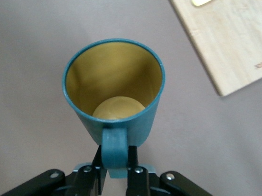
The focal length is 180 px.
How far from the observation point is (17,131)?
0.38 m

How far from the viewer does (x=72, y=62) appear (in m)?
0.15

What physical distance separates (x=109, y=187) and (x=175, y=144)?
0.527 ft

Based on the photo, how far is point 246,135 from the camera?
0.38 meters

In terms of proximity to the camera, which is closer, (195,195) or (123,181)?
(195,195)

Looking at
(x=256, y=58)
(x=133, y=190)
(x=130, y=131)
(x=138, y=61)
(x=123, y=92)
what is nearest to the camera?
(x=133, y=190)

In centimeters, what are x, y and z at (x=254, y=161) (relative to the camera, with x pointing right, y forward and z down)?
(25.3, 38.1, 13.1)

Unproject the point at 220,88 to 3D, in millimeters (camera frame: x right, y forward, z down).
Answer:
(183, 375, -21)

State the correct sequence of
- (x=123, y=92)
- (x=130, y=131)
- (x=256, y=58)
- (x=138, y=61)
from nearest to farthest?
1. (x=130, y=131)
2. (x=138, y=61)
3. (x=123, y=92)
4. (x=256, y=58)

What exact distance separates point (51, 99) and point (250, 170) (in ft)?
1.44

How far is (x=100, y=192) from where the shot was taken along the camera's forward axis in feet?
0.44

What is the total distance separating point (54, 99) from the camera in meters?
0.38

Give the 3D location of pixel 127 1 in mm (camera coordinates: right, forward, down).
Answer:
(-8, 386, -206)

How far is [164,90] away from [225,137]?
0.522 ft

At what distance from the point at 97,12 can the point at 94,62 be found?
266mm

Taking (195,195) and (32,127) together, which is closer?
(195,195)

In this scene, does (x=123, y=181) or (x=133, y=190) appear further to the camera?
(x=123, y=181)

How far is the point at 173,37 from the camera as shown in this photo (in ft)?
1.26

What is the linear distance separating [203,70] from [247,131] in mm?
155

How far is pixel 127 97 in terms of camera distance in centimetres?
22.1

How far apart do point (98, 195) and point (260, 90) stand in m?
0.40

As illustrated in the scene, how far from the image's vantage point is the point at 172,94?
38.3 cm

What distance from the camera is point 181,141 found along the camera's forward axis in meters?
0.38
